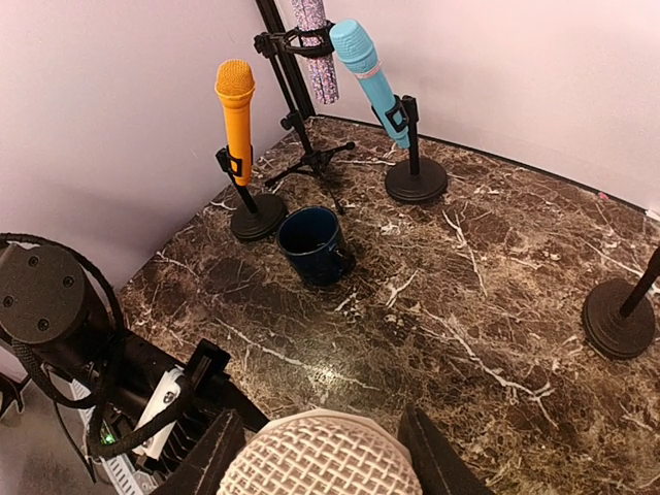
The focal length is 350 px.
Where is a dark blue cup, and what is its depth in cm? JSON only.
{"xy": [310, 237], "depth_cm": 52.7}
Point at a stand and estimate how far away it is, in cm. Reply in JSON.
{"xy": [617, 314], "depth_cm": 32.8}
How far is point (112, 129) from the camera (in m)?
0.576
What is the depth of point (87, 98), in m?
0.513
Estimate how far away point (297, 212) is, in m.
0.509
